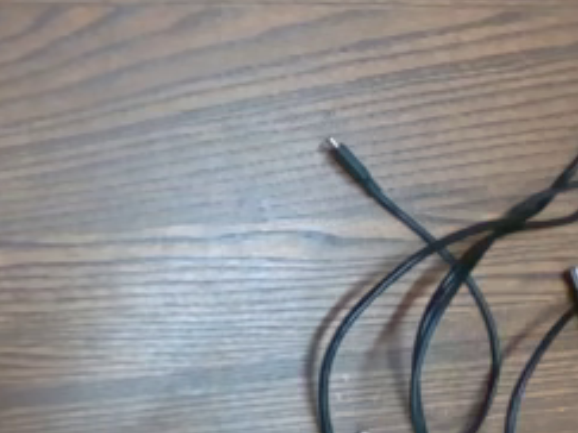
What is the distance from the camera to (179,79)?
0.409m

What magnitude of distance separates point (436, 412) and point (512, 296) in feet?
0.261

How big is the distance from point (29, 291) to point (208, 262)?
8.8cm

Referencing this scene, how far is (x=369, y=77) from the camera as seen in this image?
1.430ft

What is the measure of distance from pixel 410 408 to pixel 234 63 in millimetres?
206

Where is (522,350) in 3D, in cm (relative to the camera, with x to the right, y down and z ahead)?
(13.0, 7.5, 42.8)

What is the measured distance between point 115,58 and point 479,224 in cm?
21.8

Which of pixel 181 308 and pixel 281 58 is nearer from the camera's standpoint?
pixel 181 308

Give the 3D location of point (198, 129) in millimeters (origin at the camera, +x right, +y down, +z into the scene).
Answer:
(-47, -45, 407)

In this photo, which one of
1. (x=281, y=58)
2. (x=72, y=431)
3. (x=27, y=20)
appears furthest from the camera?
(x=281, y=58)

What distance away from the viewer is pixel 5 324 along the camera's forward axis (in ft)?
1.207

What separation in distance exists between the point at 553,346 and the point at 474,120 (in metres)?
0.136

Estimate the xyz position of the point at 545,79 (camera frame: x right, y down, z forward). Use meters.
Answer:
(0.154, -0.082, 0.463)

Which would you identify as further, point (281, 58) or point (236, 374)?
point (281, 58)

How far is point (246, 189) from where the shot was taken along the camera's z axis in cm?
40.7

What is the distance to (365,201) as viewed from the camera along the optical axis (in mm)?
422

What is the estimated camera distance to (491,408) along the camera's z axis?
0.418 m

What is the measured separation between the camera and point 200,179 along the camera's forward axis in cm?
40.3

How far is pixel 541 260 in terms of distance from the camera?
1.447 ft

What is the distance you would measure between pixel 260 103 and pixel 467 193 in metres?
0.127

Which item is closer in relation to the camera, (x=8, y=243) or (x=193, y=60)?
(x=8, y=243)

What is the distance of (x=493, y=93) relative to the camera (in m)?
0.453

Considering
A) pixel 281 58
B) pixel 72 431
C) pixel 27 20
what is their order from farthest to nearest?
pixel 281 58 > pixel 27 20 > pixel 72 431
